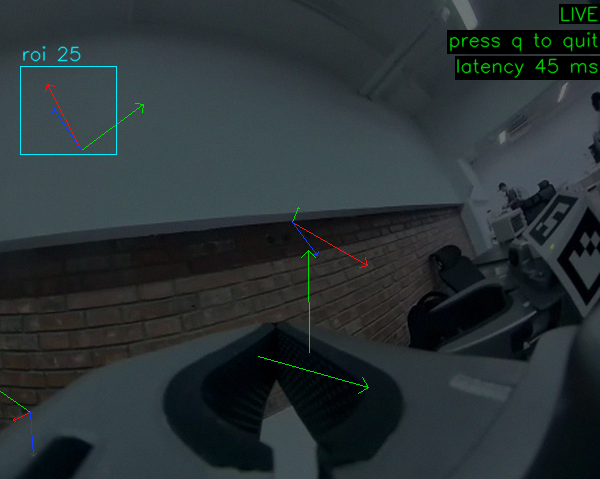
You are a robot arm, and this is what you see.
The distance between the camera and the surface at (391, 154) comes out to 1512 mm.
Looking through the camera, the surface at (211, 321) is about 568 mm away.
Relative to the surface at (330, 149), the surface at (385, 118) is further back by 888 mm.
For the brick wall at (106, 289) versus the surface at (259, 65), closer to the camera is the brick wall at (106, 289).
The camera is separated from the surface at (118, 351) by 383 mm.
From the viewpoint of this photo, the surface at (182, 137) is 581 mm away.
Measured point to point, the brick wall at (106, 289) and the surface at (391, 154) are 1931 mm apart.
